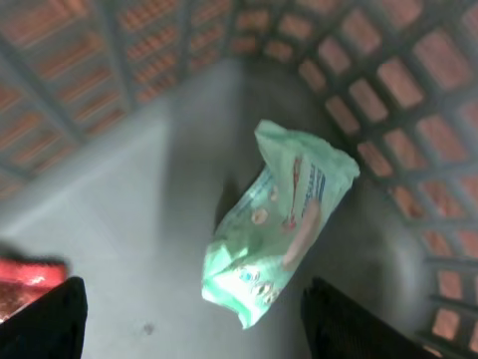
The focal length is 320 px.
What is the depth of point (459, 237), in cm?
18.3
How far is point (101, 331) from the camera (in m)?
0.19
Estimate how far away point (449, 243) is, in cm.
19.1
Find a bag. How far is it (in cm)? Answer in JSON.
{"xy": [269, 227], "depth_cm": 18.2}
